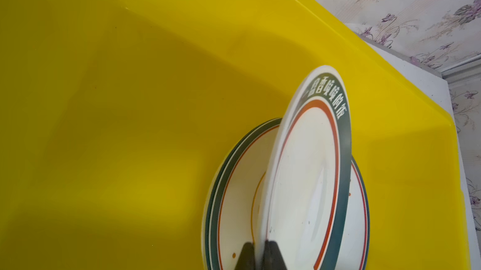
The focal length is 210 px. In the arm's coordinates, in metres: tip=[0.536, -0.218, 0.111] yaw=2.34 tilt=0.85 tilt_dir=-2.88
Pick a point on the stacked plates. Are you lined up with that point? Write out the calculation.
Stacked plates: pixel (225, 196)
Spot straight below the gripper: (216, 232)
Gap right in the image ≈ 0.006 m
Gap up in the image ≈ 0.023 m
Image right, in the arm's axes = (cos(yaw), sin(yaw)) = (cos(2.34), sin(2.34)) = (-0.696, 0.718)
Image up, in the arm's axes = (-sin(yaw), cos(yaw)) = (-0.718, -0.696)
Move = gap right × image right + gap up × image up = 0.006 × (-0.696, 0.718) + 0.023 × (-0.718, -0.696) = (-0.021, -0.012) m
Target = tip + move = (0.536, -0.218) + (-0.021, -0.012) = (0.515, -0.230) m
Distance to move = √((-0.021)² + (-0.012)²) = 0.024 m
Lined up (within 0.02 m)? 0.024 ≥ 0.02, so no
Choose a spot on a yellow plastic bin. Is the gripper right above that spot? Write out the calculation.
Yellow plastic bin: pixel (129, 96)
Spot straight below the gripper: (216, 232)
Gap right in the image ≈ -0.065 m
Gap up in the image ≈ 0.094 m
Image right, in the arm's axes = (cos(yaw), sin(yaw)) = (cos(2.34), sin(2.34)) = (-0.696, 0.718)
Image up, in the arm's axes = (-sin(yaw), cos(yaw)) = (-0.718, -0.696)
Move = gap right × image right + gap up × image up = -0.065 × (-0.696, 0.718) + 0.094 × (-0.718, -0.696) = (-0.022, -0.112) m
Target = tip + move = (0.536, -0.218) + (-0.022, -0.112) = (0.514, -0.330) m
Distance to move = √((-0.022)² + (-0.112)²) = 0.114 m
Lined up (within 0.02 m)? 0.114 ≥ 0.02, so no
